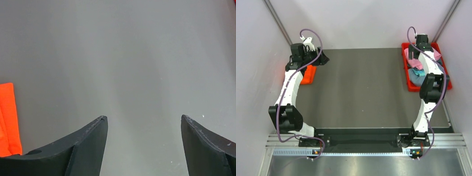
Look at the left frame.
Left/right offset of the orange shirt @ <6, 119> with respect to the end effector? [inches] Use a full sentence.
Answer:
The left/right gap between the gripper fingers and the orange shirt @ <6, 119> measures 9.8 inches to the left.
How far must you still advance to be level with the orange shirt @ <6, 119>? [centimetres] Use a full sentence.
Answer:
The orange shirt @ <6, 119> lies ahead of the gripper tips, along the gripper axis, by 8.9 centimetres.
